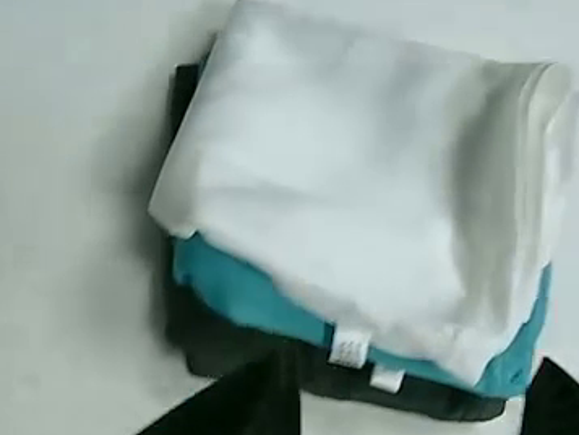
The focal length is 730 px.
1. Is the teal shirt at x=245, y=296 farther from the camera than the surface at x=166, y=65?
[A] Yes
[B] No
[B] No
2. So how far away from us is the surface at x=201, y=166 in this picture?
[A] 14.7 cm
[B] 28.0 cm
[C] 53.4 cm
[B] 28.0 cm
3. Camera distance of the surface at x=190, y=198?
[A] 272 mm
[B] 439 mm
[A] 272 mm
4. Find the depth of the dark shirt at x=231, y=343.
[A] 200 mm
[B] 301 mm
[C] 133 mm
[B] 301 mm
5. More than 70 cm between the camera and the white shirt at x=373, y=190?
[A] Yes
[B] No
[B] No
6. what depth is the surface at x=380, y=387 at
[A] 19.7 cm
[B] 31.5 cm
[B] 31.5 cm
